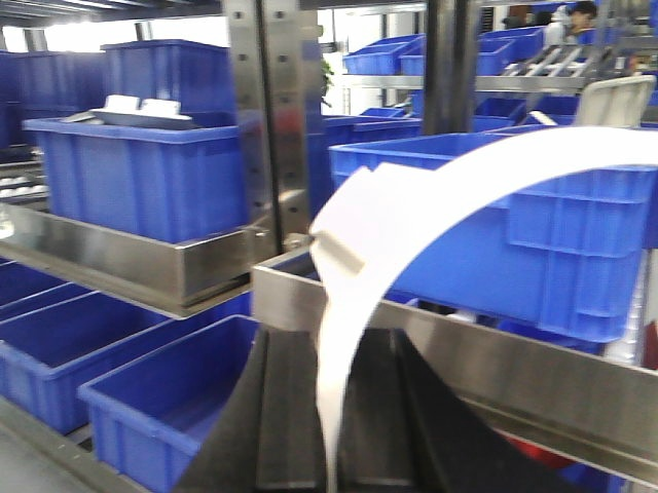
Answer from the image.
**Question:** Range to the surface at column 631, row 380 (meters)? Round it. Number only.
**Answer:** 0.42

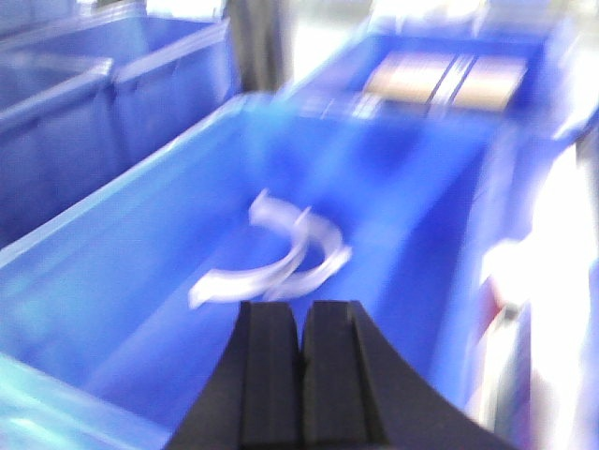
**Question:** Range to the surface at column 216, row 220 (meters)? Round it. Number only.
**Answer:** 0.56

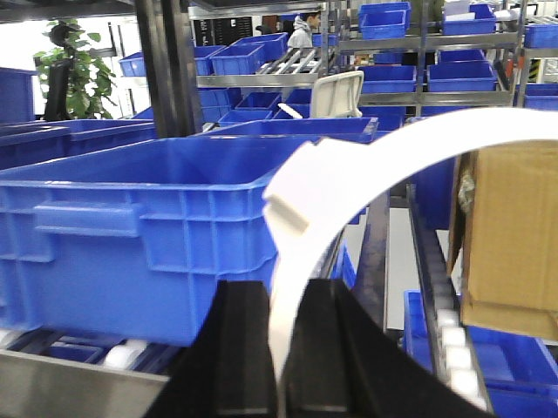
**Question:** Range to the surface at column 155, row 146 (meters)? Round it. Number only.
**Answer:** 0.78

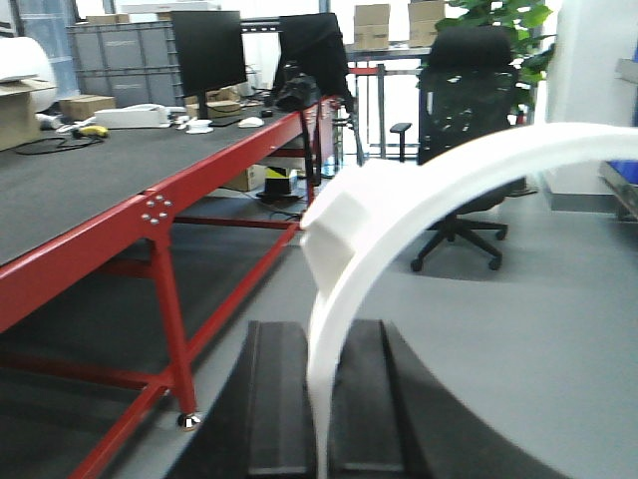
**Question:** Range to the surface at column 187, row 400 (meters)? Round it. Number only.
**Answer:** 1.52

